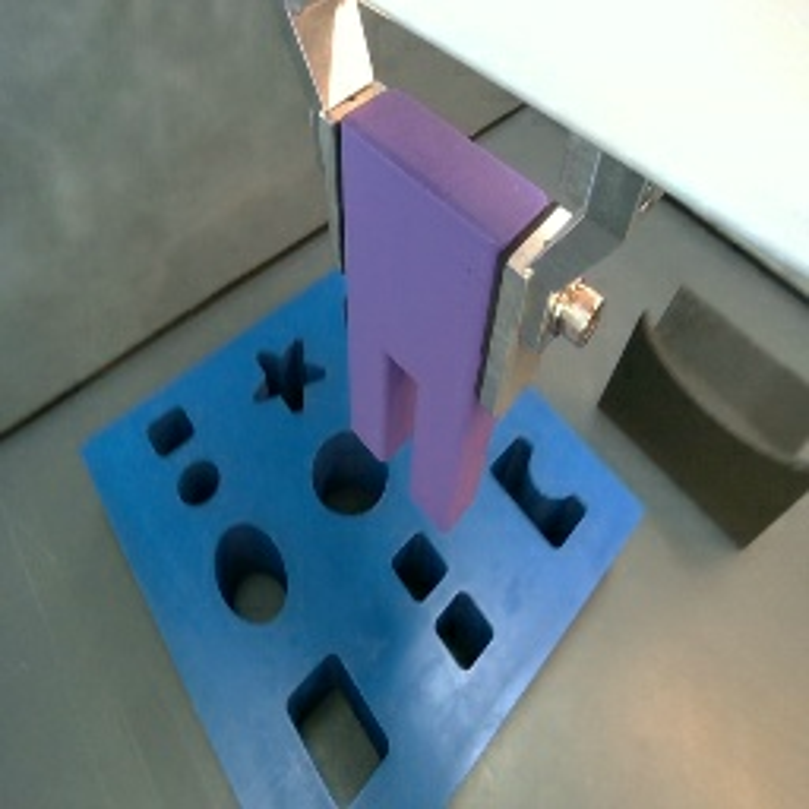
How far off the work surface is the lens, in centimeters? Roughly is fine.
29cm

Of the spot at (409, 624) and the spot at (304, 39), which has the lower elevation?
the spot at (409, 624)

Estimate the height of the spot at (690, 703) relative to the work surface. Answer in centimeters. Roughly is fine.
0cm

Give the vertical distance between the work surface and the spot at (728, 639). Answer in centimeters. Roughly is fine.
0cm

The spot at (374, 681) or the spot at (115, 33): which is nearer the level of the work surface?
the spot at (374, 681)

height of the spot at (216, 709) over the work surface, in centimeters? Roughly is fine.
5cm

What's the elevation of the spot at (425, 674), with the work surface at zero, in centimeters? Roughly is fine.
5cm

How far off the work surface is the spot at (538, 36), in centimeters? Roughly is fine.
26cm

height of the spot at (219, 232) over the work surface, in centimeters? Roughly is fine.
3cm

